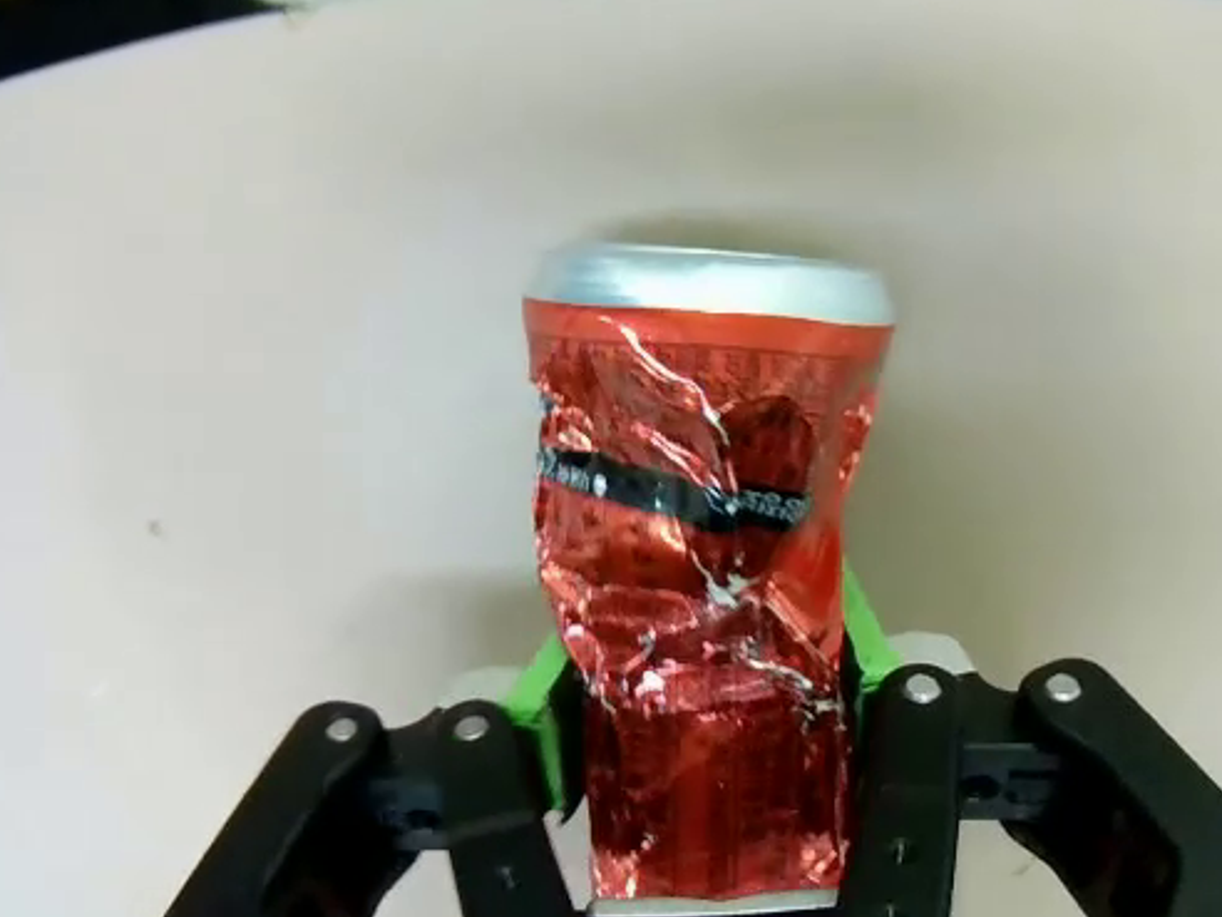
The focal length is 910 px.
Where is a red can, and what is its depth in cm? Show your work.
Location: (706, 378)
Edges: (539, 569), (839, 576)
Size in the image = sqrt((839 - 539)**2 + (576 - 569)**2) = 300 px
Real size ~ 3.9 cm
Distance = focal length * real size / size in the image = 910 * 3.9 / 300 = 11.8 cm
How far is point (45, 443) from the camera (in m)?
0.159
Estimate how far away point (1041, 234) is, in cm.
15.2
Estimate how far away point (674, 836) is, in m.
0.111
